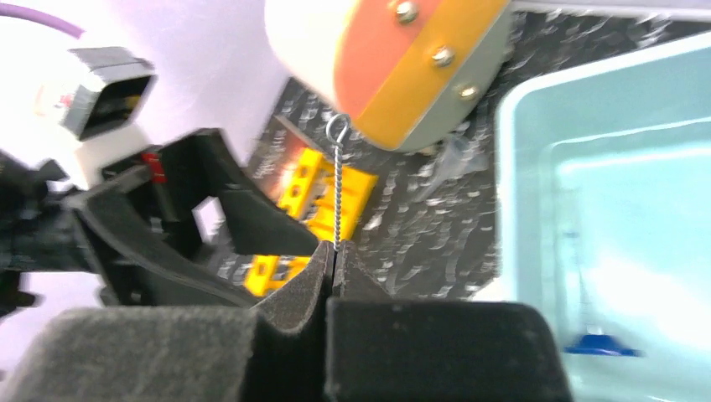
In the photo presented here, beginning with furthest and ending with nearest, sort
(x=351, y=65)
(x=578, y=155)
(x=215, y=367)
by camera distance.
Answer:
1. (x=578, y=155)
2. (x=351, y=65)
3. (x=215, y=367)

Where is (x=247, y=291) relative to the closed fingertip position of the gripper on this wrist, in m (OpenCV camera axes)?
(-0.052, 0.031, 0.052)

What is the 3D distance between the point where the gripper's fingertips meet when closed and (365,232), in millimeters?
408

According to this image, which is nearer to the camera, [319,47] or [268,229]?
[268,229]

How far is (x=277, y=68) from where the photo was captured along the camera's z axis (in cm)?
80.7

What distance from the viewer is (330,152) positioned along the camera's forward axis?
2.108 ft

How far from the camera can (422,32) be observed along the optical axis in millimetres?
353

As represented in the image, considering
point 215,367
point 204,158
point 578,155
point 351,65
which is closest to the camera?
point 215,367

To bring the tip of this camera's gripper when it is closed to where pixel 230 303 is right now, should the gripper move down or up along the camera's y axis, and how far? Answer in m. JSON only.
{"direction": "down", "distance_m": 0.034}

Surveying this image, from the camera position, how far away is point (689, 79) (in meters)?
0.270

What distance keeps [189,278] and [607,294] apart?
372 millimetres

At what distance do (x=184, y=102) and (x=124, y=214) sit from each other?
61.7 centimetres

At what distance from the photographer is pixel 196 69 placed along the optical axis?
70.3cm

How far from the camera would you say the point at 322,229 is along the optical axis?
0.583 m

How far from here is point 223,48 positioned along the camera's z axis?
71.7cm

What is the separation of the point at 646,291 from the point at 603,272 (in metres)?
0.037

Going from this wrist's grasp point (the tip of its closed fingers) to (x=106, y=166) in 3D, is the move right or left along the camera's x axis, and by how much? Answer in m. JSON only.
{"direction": "left", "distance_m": 0.129}

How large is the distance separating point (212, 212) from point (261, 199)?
0.626 metres

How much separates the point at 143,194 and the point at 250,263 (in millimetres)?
501

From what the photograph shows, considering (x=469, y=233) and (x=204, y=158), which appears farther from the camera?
(x=469, y=233)

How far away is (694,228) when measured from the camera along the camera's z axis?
12.81 inches

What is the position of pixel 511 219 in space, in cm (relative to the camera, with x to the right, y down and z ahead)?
(12.3, 1.1, 28.8)

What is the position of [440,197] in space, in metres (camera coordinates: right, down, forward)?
(0.114, -0.010, 0.493)

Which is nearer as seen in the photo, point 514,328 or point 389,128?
point 514,328

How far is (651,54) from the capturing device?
257 mm

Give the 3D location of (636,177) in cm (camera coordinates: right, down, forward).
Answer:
(28.1, -2.8, 36.1)

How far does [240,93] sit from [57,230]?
61.8 centimetres
